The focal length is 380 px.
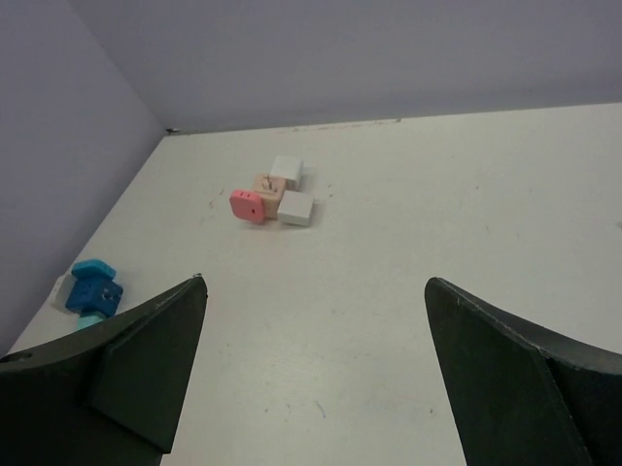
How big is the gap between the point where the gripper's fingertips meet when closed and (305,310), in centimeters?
43.5

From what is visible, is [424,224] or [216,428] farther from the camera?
[424,224]

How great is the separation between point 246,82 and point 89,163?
1.375 feet

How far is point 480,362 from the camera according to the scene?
99 millimetres

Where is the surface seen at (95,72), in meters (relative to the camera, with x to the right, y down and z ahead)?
(-0.527, -0.394, 0.892)

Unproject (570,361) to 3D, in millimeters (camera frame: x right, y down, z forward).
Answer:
(44, 22, 67)

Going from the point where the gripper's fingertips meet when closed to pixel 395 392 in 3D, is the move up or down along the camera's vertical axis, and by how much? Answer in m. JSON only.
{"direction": "down", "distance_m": 0.170}

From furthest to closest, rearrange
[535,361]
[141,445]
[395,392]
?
[395,392]
[141,445]
[535,361]

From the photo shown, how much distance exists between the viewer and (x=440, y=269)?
0.542 metres

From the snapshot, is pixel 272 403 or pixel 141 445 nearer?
pixel 141 445

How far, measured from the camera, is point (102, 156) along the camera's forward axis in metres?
0.922

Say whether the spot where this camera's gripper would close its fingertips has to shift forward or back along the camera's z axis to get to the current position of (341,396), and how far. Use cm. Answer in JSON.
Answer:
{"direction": "forward", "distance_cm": 33.3}

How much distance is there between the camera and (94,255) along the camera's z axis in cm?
82.7

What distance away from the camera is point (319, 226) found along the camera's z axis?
2.176 ft

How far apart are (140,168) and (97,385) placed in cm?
105.9

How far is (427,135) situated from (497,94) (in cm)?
14.7

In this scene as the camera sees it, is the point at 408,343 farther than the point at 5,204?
No

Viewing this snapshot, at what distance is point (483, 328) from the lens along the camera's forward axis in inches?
3.82

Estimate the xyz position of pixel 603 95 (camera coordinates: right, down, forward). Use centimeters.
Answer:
(47.9, -24.2, 63.6)

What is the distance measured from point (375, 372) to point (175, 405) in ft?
1.326

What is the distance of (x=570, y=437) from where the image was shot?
6.6 cm

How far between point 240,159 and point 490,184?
1.719 ft

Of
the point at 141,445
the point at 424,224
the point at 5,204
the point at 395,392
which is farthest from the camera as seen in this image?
the point at 5,204

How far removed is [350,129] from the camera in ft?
2.609

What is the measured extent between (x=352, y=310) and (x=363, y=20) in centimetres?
49.7

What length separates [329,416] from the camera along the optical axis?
47.3cm

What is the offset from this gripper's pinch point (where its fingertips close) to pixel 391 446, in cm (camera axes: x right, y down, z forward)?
(8.4, 21.8, 28.3)
